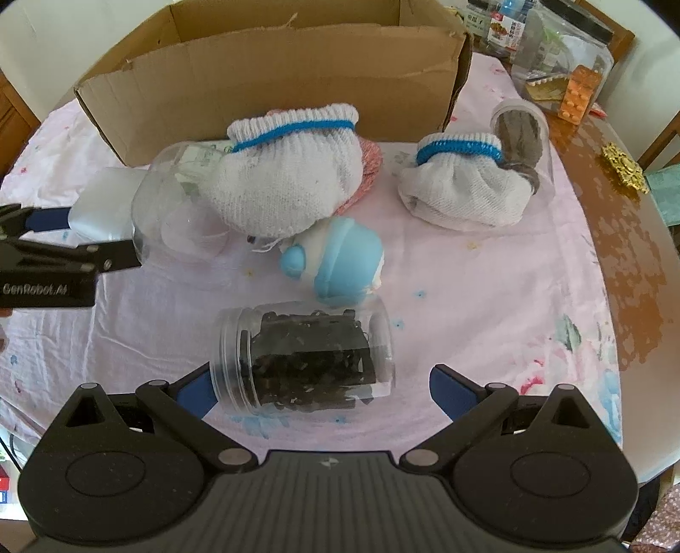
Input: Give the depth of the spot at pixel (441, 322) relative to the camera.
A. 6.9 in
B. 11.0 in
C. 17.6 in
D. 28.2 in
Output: A.
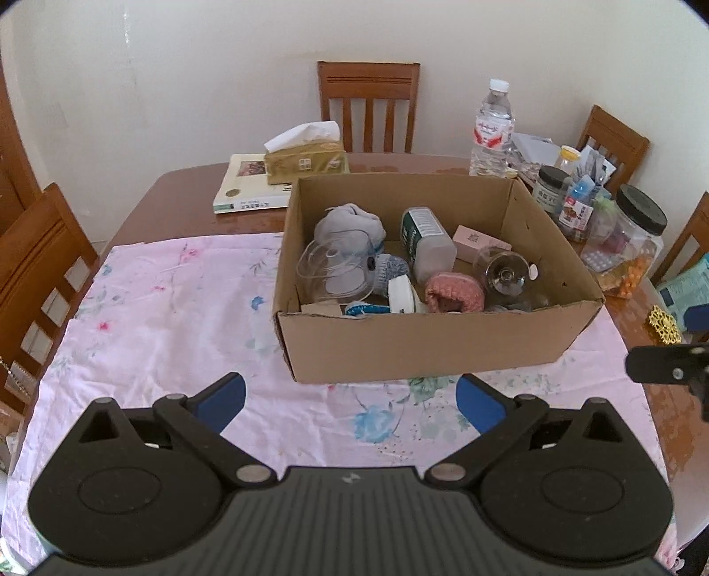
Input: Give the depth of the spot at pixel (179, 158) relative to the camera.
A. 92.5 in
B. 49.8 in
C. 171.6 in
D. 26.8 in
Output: B.
